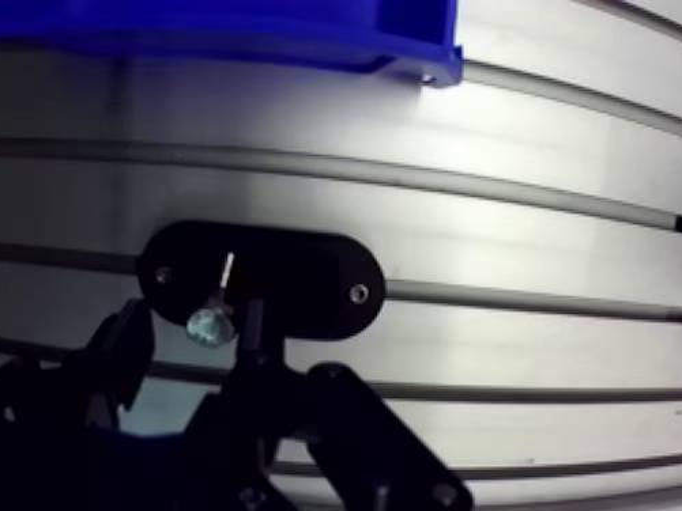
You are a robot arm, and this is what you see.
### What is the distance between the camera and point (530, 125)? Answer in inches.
8.6 inches

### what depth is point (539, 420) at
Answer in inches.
10.0 inches

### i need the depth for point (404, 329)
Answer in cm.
23.5 centimeters

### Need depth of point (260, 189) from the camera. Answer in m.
0.214 meters

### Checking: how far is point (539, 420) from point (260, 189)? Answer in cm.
18.6 centimeters

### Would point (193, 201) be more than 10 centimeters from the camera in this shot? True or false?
true

